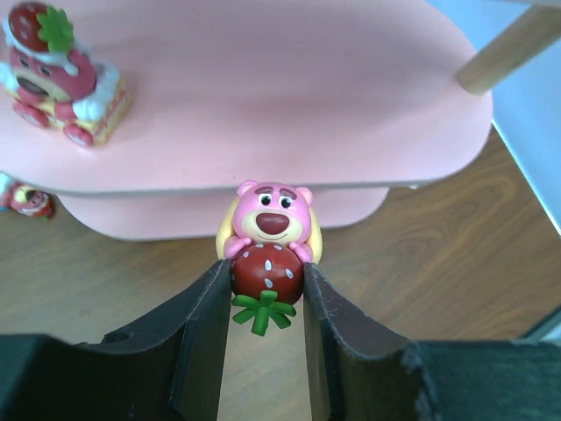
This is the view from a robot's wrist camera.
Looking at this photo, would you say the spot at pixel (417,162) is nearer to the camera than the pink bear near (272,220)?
Nope.
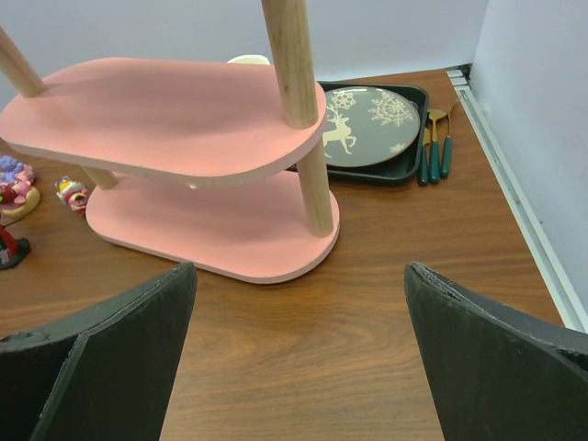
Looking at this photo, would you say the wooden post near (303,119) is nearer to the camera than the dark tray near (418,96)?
Yep.
